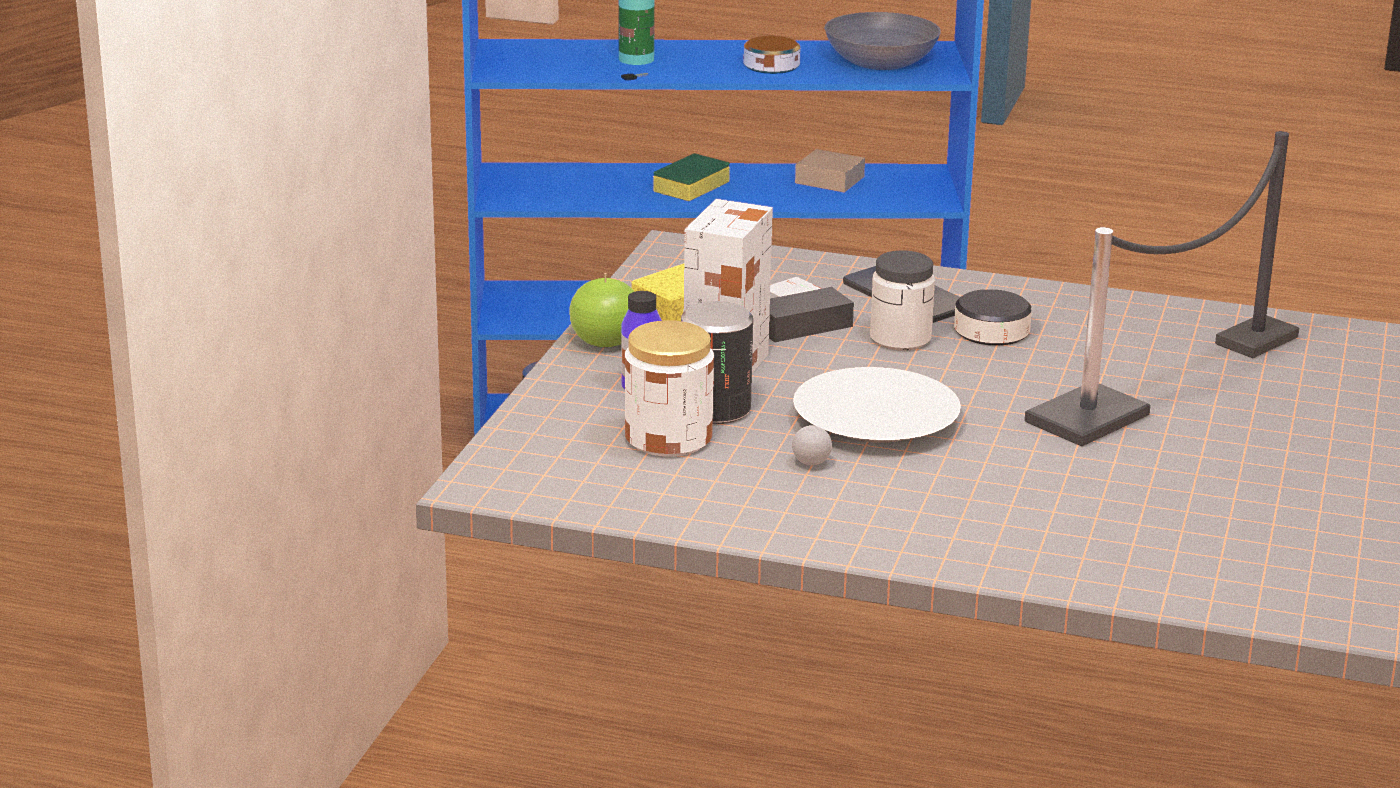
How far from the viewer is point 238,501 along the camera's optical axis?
2.693 meters

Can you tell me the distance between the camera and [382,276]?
2.998 m

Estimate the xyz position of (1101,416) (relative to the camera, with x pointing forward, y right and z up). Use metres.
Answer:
(2.552, 0.414, -0.023)

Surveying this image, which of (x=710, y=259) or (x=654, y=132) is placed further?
(x=654, y=132)

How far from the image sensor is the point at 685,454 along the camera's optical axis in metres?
2.492

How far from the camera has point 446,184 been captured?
4991 mm

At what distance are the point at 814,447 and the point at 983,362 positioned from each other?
13.02 inches

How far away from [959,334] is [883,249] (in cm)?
196.2

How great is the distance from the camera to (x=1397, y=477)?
2471 mm

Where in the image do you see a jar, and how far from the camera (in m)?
[902,300], 2.696 m

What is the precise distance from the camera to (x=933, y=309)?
2811mm

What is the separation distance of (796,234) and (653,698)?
1670mm

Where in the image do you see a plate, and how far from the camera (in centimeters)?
(876,404), 259.5 centimeters

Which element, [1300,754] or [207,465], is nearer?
[207,465]

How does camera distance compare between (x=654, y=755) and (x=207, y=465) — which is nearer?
(x=207, y=465)

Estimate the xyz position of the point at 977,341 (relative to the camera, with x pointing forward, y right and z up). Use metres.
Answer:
(2.743, 0.308, 0.058)

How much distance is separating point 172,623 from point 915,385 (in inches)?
32.18

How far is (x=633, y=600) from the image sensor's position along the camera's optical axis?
11.533 ft

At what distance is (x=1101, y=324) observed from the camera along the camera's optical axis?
8.283 ft
